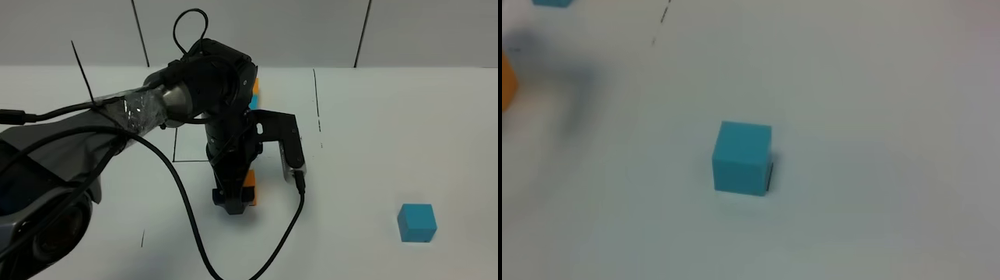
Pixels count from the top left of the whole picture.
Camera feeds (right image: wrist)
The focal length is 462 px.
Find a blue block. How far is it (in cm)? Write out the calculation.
Position in the image: (741, 157)
Edges: (739, 193), (746, 123)
Span in pixels = √((746 − 739)² + (193 − 123)²) = 70 px
True span ≈ 5.5 cm
Distance from the camera = focal length × true span / span in pixels = 462 × 5.5 / 70 = 36.3 cm
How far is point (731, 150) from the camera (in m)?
0.35
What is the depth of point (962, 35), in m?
0.48
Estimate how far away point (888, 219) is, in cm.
34.7
